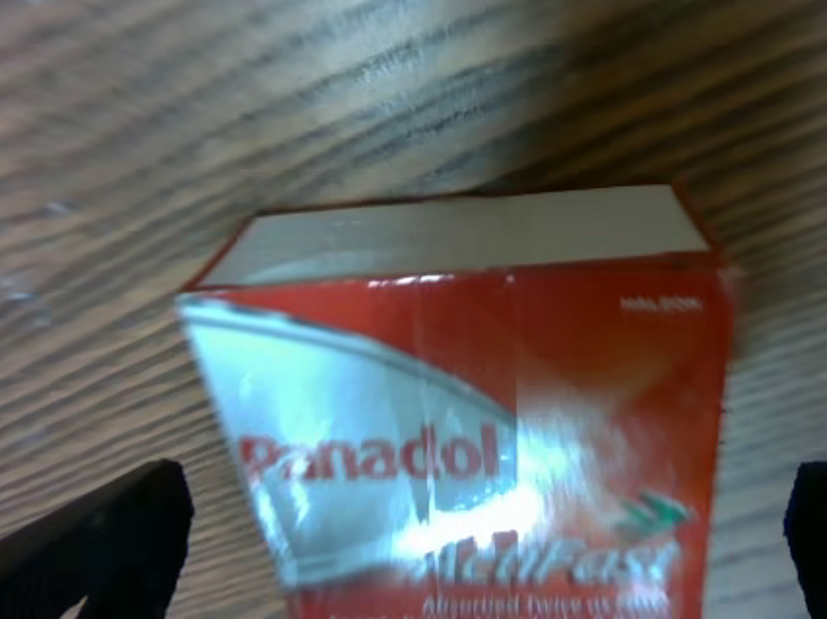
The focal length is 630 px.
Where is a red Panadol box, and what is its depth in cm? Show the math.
Pixel: (461, 350)
Edge pixels: (217, 404), (719, 401)
Apparent size = √((719 - 217)² + (404 - 401)²) = 502 px
Real size ≈ 6.9 cm
Depth = focal length × real size / apparent size = 630 × 6.9 / 502 = 8.7 cm
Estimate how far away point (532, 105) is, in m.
0.10
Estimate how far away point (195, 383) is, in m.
0.13
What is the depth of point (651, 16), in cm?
9.4
